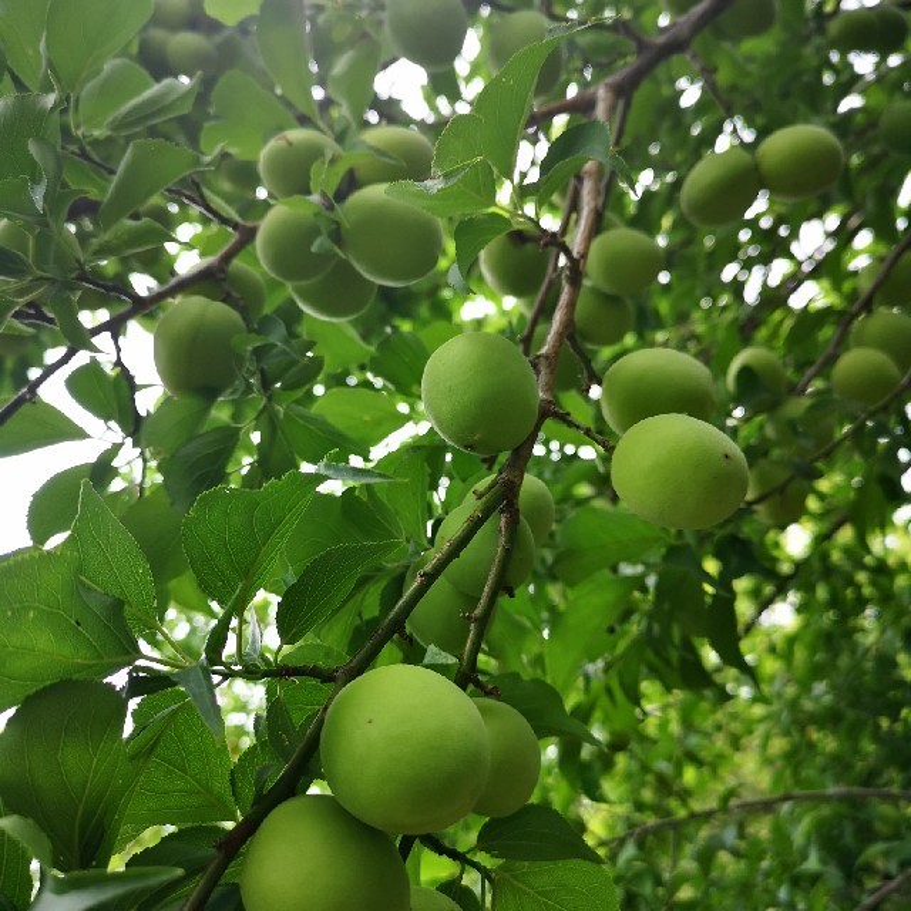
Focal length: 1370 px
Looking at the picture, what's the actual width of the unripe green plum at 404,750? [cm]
Best guess: 3.6 centimeters.
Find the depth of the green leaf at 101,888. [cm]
Looks like 26.2 centimeters.
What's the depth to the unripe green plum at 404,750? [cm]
Roughly 29.2 centimeters.
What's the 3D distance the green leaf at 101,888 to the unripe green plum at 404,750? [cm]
Around 6.7 centimeters.
